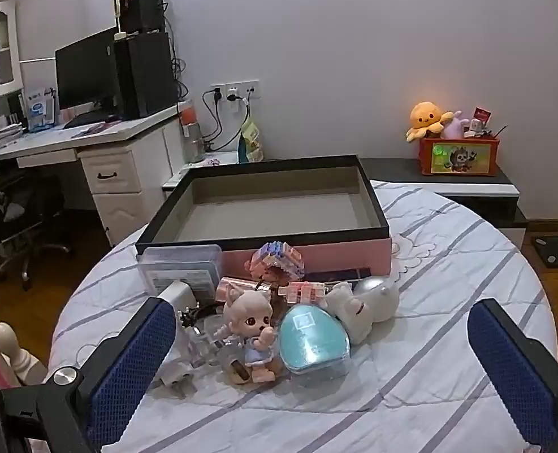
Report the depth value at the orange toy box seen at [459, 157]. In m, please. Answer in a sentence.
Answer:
The depth of the orange toy box seen at [459, 157] is 1.261 meters.
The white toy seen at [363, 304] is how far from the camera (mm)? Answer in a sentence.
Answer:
The estimated depth of the white toy seen at [363, 304] from the camera is 283 millimeters.
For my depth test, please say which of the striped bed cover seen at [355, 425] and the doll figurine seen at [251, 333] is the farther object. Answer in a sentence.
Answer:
Of the striped bed cover seen at [355, 425] and the doll figurine seen at [251, 333], the camera is farther from the doll figurine.
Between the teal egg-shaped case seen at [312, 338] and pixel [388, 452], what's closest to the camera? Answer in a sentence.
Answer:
In the depth comparison of the teal egg-shaped case seen at [312, 338] and pixel [388, 452], the closer one is pixel [388, 452].
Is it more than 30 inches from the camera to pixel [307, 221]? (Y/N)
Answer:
N
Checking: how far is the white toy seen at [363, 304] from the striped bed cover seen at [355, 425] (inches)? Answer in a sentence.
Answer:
In the real scene, the white toy seen at [363, 304] and the striped bed cover seen at [355, 425] are separated by 4.0 inches, point to point.
